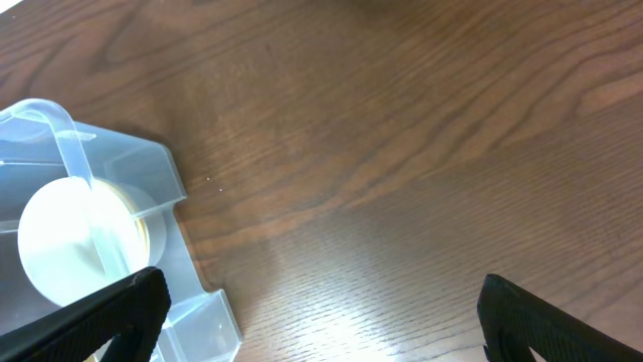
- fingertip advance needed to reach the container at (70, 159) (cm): 12.4
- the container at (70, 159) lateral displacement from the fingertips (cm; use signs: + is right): -16.3
